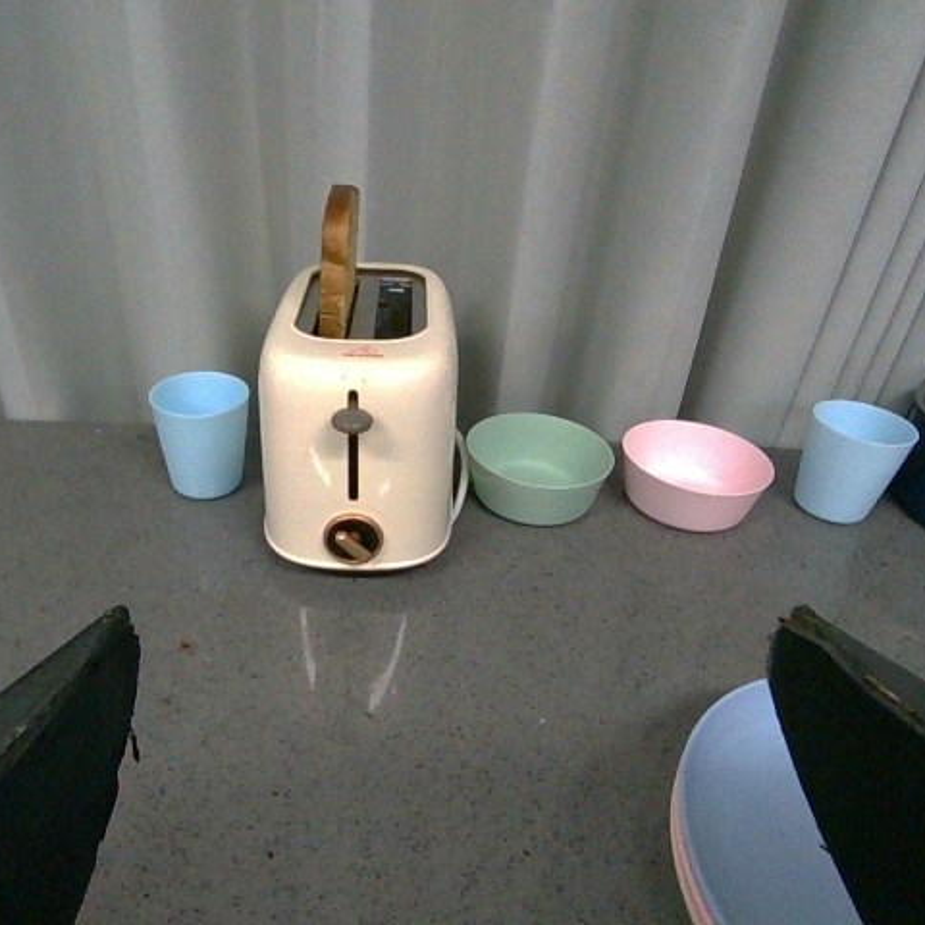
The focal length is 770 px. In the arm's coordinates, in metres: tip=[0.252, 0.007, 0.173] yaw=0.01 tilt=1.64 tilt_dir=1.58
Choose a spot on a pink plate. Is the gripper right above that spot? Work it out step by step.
Pink plate: pixel (677, 850)
Going straight down, the gripper lands: below the picture
Offset right in the picture ≈ 0.127 m
Offset up in the picture ≈ 0.146 m
Picture right, in the arm's axes = (cos(yaw), sin(yaw)) = (cos(0.01), sin(0.01)) = (1.000, 0.010)
Picture up, in the arm's axes = (-sin(yaw), cos(yaw)) = (-0.010, 1.000)
Move = offset right × picture right + offset up × picture up = 0.127 × (1.000, 0.010) + 0.146 × (-0.010, 1.000) = (0.126, 0.147) m
Target = tip + move = (0.252, 0.007) + (0.126, 0.147) = (0.378, 0.154) m
Distance to move = √(0.126² + 0.147²) = 0.194 m
Lined up (within 0.02 m)? 0.194 ≥ 0.02, so no
